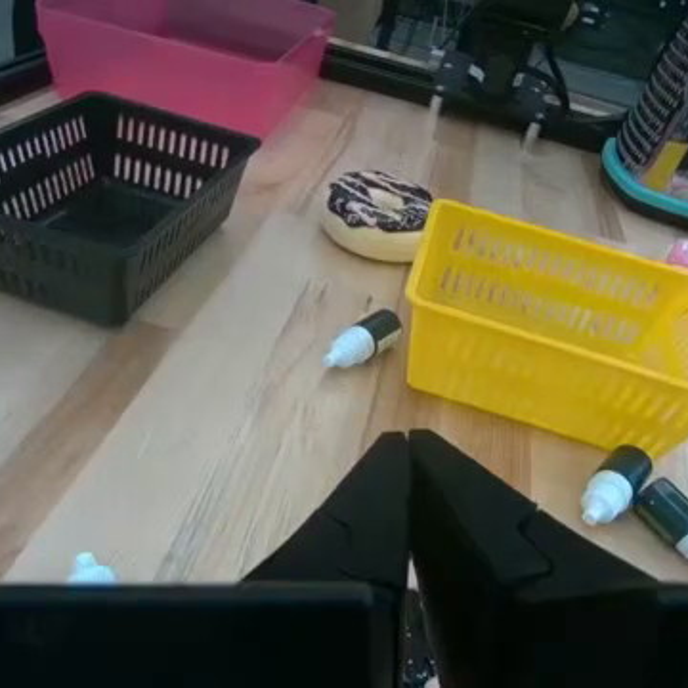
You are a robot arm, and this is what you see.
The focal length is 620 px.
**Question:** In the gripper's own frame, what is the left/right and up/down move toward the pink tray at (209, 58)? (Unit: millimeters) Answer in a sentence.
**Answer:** To line the gripper up with the pink tray at (209, 58) in its own frame, it should move 118 mm left and 102 mm up.

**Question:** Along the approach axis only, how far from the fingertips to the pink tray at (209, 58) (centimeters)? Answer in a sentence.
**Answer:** Counting only the direction the gripper points, the pink tray at (209, 58) is ahead of the jaw tips by 39.4 cm.

